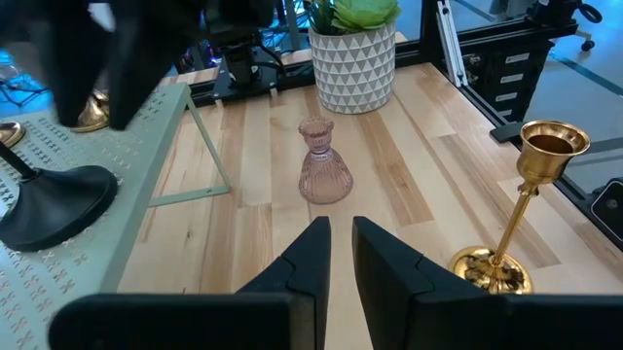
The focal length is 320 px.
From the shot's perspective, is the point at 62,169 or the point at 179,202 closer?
the point at 62,169

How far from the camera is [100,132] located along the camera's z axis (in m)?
0.282

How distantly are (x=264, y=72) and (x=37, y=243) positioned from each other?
51.5 cm

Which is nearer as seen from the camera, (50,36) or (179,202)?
(50,36)

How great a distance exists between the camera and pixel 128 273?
352 mm

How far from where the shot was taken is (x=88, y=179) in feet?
0.688

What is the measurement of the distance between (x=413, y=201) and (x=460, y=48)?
408 millimetres

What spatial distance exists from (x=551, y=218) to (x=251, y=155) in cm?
38.3

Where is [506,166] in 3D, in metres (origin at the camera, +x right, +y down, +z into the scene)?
(0.235, -0.015, 0.382)

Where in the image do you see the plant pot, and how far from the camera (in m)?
[352, 63], 0.460 m

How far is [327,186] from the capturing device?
0.383m

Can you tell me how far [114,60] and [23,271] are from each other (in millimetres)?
127

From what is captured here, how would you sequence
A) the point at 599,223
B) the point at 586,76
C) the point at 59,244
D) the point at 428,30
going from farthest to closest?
the point at 586,76, the point at 428,30, the point at 599,223, the point at 59,244

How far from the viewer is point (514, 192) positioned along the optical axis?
35.1 centimetres

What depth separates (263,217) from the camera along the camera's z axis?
384 mm

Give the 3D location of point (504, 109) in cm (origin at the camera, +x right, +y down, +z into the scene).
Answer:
(41.8, -15.2, 68.4)

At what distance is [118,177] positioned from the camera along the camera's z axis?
0.226 m

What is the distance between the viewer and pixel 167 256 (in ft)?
1.191
